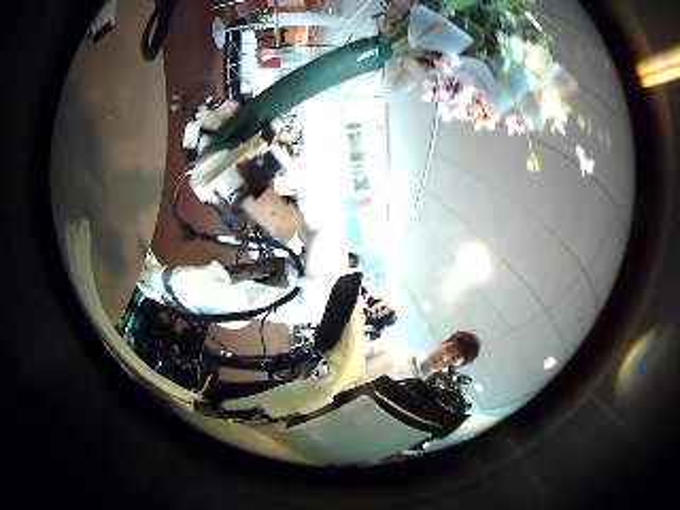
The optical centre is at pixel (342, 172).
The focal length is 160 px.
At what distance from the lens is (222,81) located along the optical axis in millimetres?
2056

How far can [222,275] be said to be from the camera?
0.328 metres

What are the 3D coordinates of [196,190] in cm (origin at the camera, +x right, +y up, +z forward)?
(-18.5, -2.2, 15.7)

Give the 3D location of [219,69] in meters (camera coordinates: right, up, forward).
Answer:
(-2.041, 1.728, 1.931)

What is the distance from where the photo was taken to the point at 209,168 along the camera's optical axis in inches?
6.24

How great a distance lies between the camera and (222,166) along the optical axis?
0.528 ft

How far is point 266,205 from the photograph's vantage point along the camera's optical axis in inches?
6.45

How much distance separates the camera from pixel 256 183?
167 mm

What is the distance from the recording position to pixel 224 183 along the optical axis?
161mm

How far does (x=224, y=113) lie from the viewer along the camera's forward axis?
15.8 cm

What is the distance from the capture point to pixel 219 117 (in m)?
0.157
